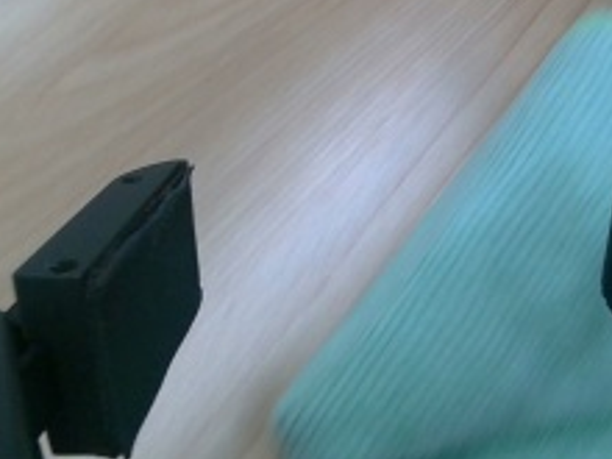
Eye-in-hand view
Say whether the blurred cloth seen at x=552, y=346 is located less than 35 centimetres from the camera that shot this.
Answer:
Yes.
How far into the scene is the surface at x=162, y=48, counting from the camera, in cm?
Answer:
19.7 centimetres.
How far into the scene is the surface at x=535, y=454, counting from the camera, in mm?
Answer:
146 millimetres.
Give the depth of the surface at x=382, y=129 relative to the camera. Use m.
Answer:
0.184 metres.
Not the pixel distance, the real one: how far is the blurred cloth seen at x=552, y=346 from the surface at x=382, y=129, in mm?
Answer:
80 millimetres.
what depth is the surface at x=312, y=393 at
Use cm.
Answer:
14.9 centimetres.
